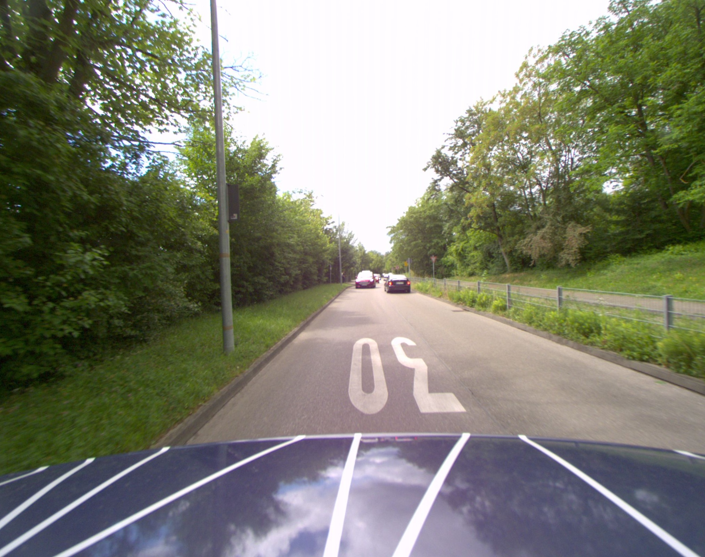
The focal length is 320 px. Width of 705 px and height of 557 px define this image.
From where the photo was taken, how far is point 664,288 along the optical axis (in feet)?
39.8

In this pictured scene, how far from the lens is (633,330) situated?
5.06 meters

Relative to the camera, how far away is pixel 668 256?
15587 millimetres

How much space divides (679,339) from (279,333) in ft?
23.6

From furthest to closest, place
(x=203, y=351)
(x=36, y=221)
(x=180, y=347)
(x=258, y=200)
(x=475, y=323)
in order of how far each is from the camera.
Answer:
(x=258, y=200)
(x=475, y=323)
(x=180, y=347)
(x=203, y=351)
(x=36, y=221)

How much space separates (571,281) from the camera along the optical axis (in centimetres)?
1808

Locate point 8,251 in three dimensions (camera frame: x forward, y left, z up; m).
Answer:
(3.17, 3.33, 0.26)

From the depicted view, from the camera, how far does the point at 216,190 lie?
5.28 m

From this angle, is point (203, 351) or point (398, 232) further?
point (398, 232)

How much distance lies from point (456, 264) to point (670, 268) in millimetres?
25601

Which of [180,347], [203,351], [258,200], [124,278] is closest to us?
[124,278]

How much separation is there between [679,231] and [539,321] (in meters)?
17.5

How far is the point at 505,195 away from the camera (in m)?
24.2

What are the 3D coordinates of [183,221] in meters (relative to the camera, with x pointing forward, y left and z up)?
(6.31, 3.30, 1.12)

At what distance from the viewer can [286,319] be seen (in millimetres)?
9518

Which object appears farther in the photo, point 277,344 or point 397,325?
point 397,325

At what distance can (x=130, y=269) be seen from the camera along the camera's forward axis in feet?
18.5

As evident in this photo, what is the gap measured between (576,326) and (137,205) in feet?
27.2

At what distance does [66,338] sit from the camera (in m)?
3.73

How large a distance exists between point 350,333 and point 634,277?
48.0ft

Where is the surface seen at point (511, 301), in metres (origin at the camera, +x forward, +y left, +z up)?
(9.99, -5.01, -0.72)

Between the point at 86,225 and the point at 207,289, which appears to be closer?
the point at 86,225

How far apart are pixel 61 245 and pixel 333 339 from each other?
18.1ft
